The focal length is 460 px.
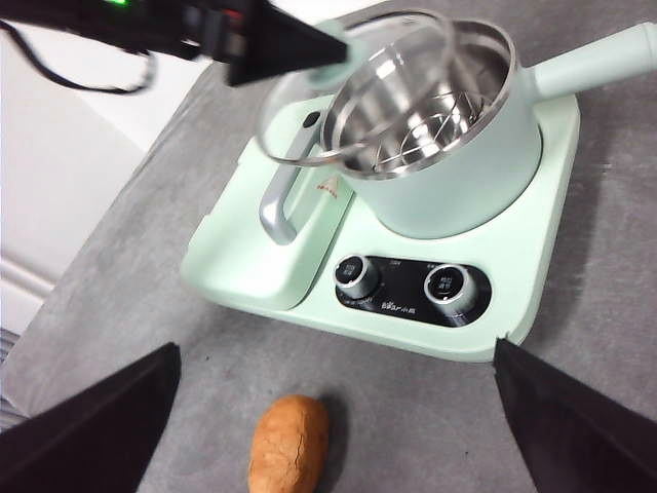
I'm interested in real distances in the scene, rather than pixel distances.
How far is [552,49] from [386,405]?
1.337ft

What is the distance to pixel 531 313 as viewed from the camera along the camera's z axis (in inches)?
12.25

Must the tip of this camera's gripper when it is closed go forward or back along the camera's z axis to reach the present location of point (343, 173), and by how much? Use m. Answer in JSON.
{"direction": "forward", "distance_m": 0.231}

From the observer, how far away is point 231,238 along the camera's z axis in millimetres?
471

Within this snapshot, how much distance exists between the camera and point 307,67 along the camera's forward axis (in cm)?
33.8

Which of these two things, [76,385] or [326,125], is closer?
[326,125]

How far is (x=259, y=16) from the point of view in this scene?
0.300 metres

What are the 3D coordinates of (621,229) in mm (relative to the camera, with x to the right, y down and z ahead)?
(217, -12, 355)

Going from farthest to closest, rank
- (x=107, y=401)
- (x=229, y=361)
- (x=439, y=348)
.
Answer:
1. (x=229, y=361)
2. (x=439, y=348)
3. (x=107, y=401)

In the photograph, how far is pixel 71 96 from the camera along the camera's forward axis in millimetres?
1467

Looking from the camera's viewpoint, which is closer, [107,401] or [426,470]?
[107,401]

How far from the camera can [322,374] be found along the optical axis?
430mm

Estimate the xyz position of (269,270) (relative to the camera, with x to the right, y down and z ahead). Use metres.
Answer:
(-0.060, 0.023, 0.413)

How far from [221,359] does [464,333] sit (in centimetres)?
29.9

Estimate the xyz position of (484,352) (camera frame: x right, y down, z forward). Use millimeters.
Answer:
(97, 71, 308)

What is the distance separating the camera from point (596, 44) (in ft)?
0.999

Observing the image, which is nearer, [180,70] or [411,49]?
[411,49]

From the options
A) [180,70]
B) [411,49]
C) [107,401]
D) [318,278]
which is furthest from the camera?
[180,70]

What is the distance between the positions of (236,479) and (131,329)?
309 millimetres

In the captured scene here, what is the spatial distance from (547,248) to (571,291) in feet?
0.155

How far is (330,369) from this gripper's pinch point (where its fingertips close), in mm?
318

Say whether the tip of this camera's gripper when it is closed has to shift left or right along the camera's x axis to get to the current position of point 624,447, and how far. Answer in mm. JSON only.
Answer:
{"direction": "right", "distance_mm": 45}

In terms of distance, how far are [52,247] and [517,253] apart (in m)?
1.486

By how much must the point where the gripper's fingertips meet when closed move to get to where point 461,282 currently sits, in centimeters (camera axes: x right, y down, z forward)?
(8.5, -0.4, 19.6)

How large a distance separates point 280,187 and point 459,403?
9.02 inches

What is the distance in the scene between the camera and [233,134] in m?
0.804

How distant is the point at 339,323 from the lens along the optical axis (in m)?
0.381
